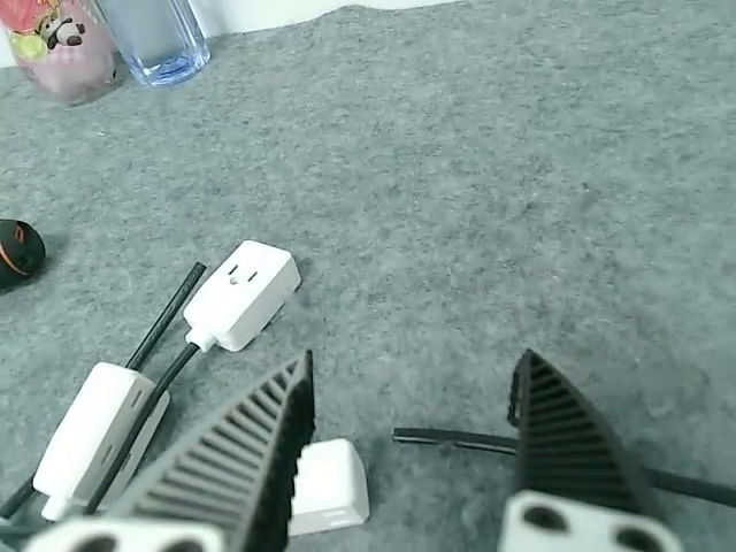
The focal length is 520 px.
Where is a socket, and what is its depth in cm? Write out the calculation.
Location: (243, 293)
Edge pixels: (198, 346), (282, 249)
Size in the image = √((282 − 198)² + (346 − 249)²) = 128 px
Actual size ≈ 5.5 cm
Depth = focal length × actual size ÷ size in the image = 520 × 5.5 ÷ 128 = 22.3 cm
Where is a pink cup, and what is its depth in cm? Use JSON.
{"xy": [58, 47], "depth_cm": 35.1}
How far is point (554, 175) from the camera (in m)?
0.26
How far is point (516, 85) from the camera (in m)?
0.31
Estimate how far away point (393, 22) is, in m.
0.38
